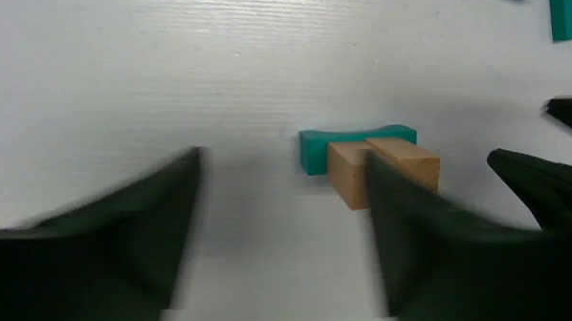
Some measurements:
If sunlight bounced off a mirror at the teal block at (571, 5) and landed on the tan block at (415, 160), which way in the frame would the reflected light travel, right or left?
Options: left | right
left
Suppose the picture is mirrored left-to-right. Is the tan block at (415, 160) then to the right or left of the teal block at (571, 5)?
Options: left | right
right
